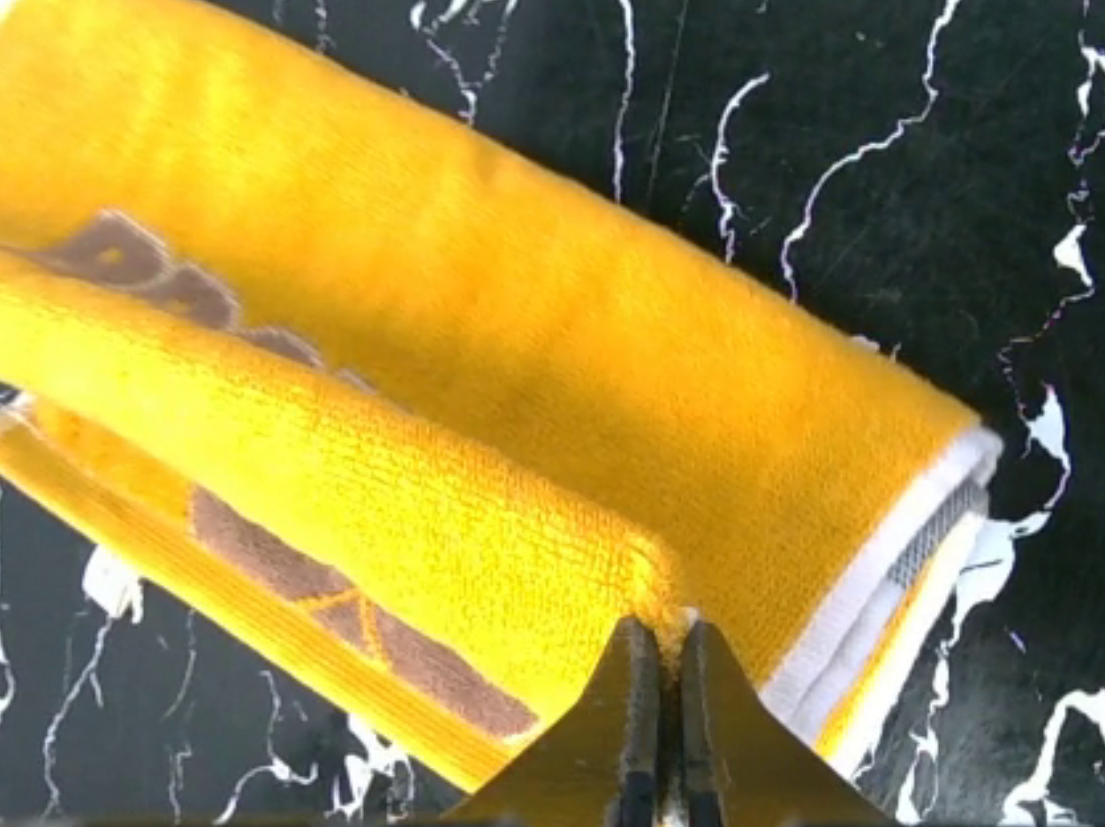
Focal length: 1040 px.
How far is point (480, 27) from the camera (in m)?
0.247
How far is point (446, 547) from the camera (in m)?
0.161
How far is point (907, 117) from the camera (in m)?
0.211
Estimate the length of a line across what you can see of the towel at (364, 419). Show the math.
Physical span ≈ 13.6 cm
Endpoints: (241, 636), (516, 155)
Apparent span = sqrt((516 - 241)^2 + (636 - 155)^2) = 554 px
